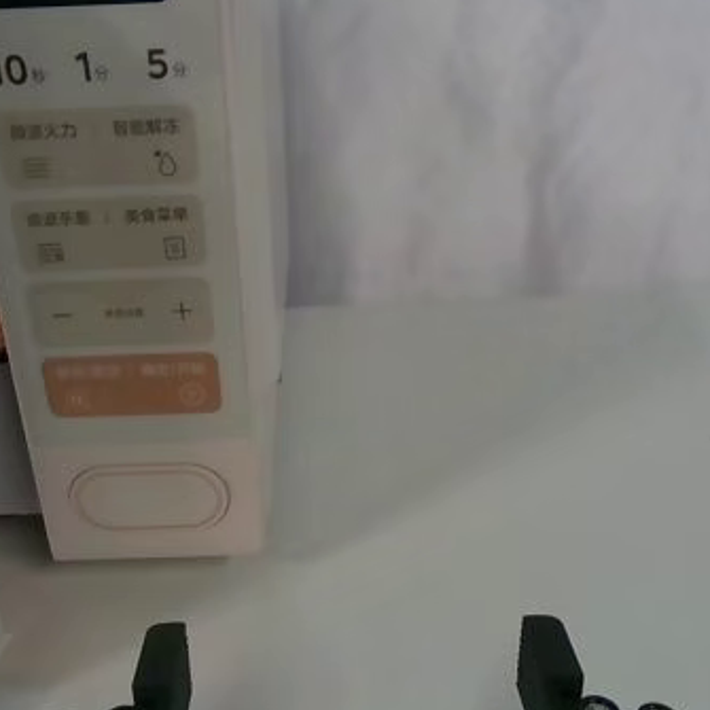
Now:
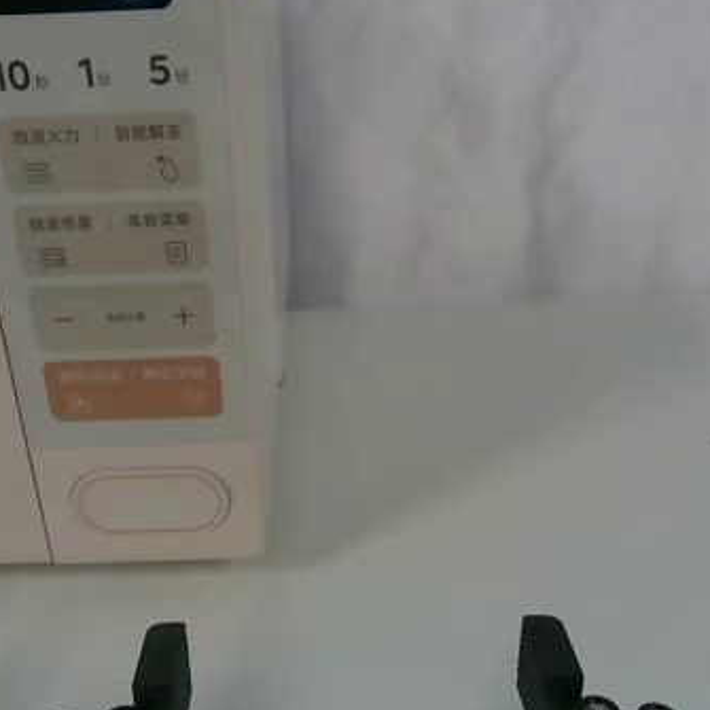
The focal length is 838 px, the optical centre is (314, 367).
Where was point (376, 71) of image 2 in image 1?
[375, 66]
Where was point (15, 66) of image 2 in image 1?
[12, 60]
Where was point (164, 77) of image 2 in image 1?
[162, 71]
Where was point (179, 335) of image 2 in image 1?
[177, 332]
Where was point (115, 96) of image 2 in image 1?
[113, 90]
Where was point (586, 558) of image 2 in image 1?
[586, 555]
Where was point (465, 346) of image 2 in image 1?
[465, 343]
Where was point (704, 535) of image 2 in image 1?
[705, 532]
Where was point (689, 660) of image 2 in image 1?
[690, 657]
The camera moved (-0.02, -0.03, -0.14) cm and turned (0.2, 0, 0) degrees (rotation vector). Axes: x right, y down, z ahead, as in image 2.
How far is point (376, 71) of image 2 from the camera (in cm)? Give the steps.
In image 1: (375, 66)
Lens distortion: small
With the camera's turn undone = (375, 66) rotated by (-0.2, 0, 0) degrees = (375, 69)
Parallax in y = 69 - 71 = -2 px, too small to triangulate
Depth by eye ≈ 56.9 cm
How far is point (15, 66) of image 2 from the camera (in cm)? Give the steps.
In image 1: (12, 60)
Lens distortion: small
With the camera's turn undone = (12, 60) rotated by (-0.2, 0, 0) degrees = (12, 63)
Parallax in x = 12 - 15 = -3 px, too small to triangulate
Depth by eye ≈ 23.3 cm
